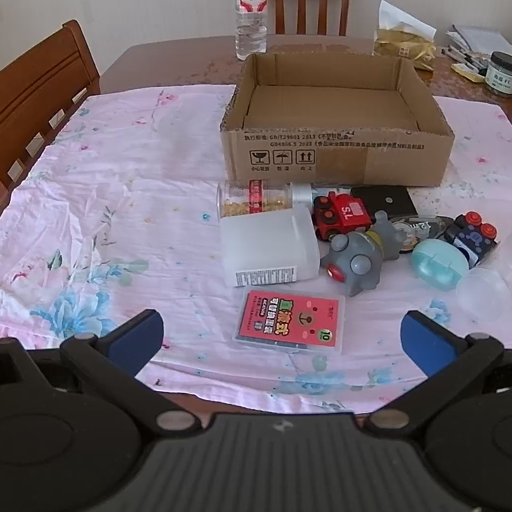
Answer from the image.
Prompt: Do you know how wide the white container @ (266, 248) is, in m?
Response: 0.080 m

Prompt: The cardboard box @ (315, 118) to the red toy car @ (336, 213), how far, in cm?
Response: 20.0 cm

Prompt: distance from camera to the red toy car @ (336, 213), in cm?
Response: 34.9 cm

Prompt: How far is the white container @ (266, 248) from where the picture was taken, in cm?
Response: 30.6 cm

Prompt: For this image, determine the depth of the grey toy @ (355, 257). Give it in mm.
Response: 303 mm

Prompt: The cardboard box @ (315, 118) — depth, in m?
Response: 0.493 m

